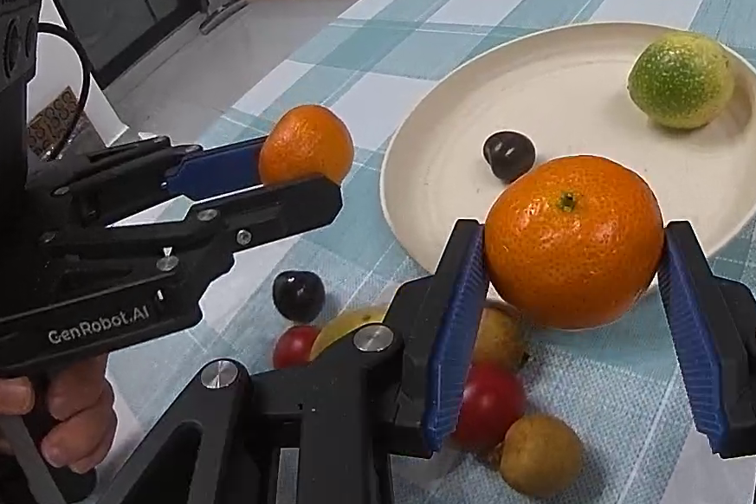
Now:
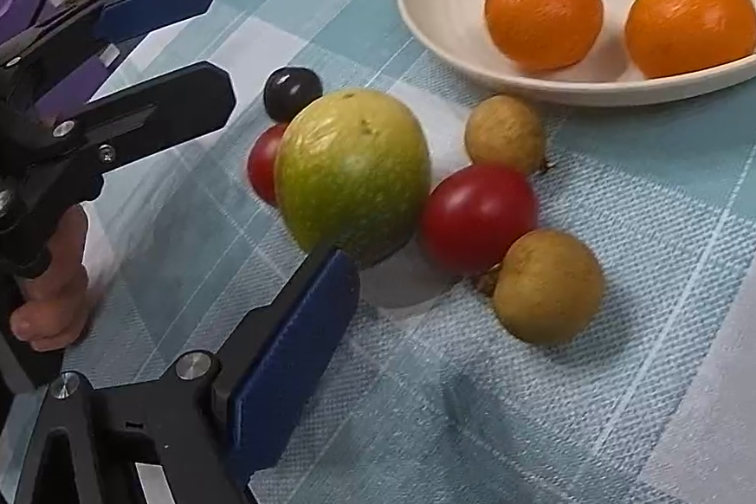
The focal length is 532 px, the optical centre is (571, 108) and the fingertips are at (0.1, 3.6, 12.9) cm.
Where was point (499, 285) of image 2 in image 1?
[504, 458]
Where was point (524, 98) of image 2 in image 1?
[503, 311]
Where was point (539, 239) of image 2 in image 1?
[531, 423]
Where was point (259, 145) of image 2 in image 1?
[284, 340]
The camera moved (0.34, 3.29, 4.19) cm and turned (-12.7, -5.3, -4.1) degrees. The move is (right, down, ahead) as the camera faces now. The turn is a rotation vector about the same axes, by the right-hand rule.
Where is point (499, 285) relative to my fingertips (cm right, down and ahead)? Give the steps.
In image 1: (504, 458)
Lens distortion: too large to triangulate
Depth by eye ≈ 11.6 cm
Right of the camera = (x - centre x) · depth / focal length = (499 - 571) · 11.6 / 532 = -1.6 cm
Down from the camera = (y - centre y) · depth / focal length = (285 - 108) · 11.6 / 532 = 3.9 cm
Offset = (right, down, depth) - fingertips = (-1.6, 3.9, 11.6) - (0.1, 3.6, 12.9) = (-1.7, 0.3, -1.3) cm
Is that point where the fingertips would close? yes
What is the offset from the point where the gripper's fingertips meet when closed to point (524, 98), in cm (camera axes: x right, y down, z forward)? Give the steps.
In image 1: (503, 311)
Lens distortion: too large to triangulate
Depth by eye ≈ 17.0 cm
Right of the camera = (x - centre x) · depth / focal length = (524 - 571) · 17.0 / 532 = -1.5 cm
Down from the camera = (y - centre y) · depth / focal length = (98 - 108) · 17.0 / 532 = -0.3 cm
Offset = (right, down, depth) - fingertips = (-1.5, -0.3, 17.0) - (0.1, 3.6, 12.9) = (-1.6, -3.9, 4.1) cm
Is that point where the fingertips would close? no
